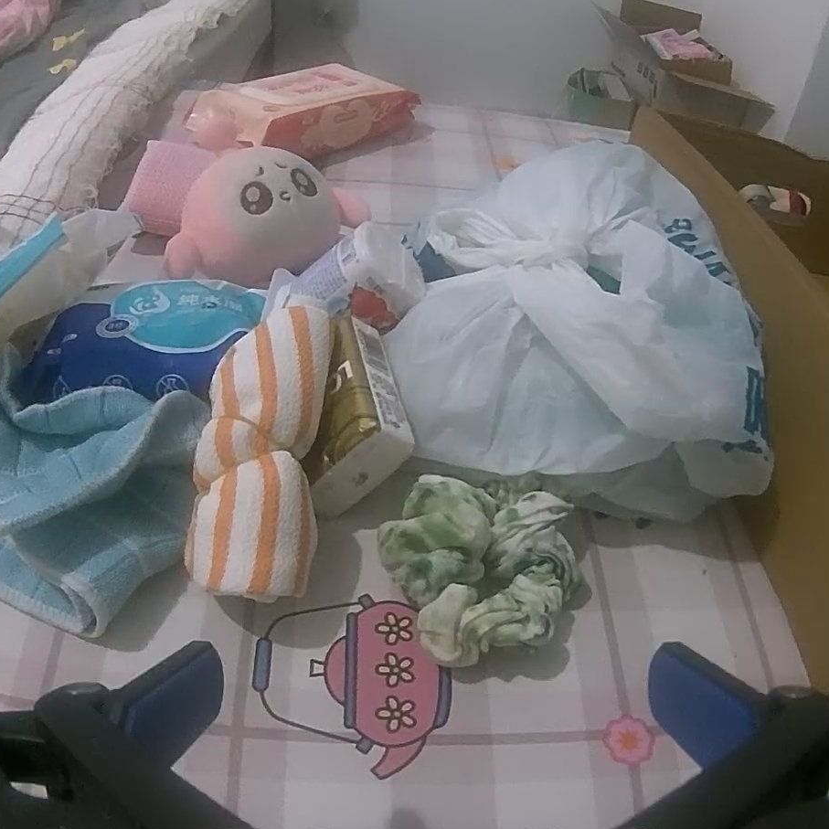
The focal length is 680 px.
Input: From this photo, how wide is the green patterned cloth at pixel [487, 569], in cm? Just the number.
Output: 7.6
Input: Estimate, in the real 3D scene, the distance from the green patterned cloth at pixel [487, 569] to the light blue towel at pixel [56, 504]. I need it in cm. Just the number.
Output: 17.2
